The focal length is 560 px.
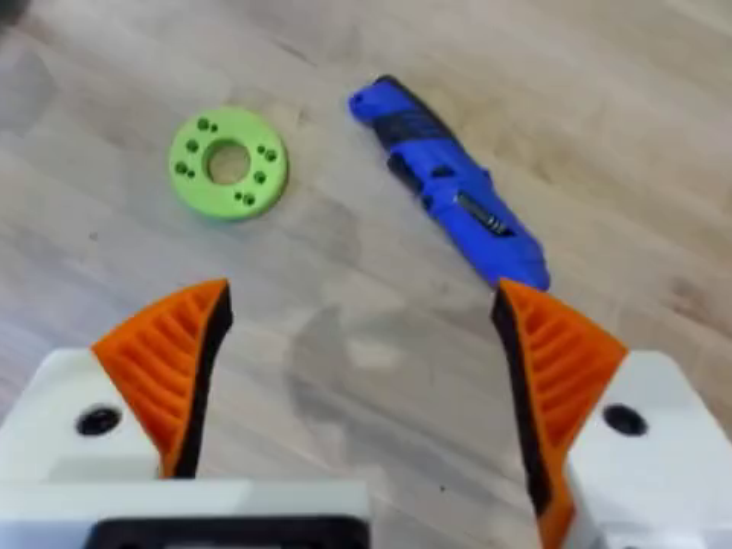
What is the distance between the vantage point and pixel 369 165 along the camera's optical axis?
45.3 centimetres

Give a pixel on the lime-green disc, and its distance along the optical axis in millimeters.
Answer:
[231,159], 443 millimeters

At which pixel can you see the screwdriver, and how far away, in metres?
(449, 183), 0.412 metres

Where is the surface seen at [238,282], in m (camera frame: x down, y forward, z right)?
(0.007, 0.444, -0.102)

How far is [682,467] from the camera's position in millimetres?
127

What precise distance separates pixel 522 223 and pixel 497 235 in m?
0.06

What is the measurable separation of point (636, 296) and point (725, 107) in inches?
6.89

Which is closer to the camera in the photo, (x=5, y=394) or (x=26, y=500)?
(x=26, y=500)

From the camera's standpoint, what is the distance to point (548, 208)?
0.46 meters

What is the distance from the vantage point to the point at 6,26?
0.45m

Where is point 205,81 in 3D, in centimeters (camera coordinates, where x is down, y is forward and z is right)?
(-15.9, 45.2, -13.2)

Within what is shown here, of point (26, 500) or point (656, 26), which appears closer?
point (26, 500)

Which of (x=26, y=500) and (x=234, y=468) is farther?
(x=234, y=468)

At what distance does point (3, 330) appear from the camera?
43.5cm

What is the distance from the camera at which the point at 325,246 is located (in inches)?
17.64

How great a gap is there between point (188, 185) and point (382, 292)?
0.567ft

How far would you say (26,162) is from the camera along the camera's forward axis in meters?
0.44

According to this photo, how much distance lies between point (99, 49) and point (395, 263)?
0.985 ft

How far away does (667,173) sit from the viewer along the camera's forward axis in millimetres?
462
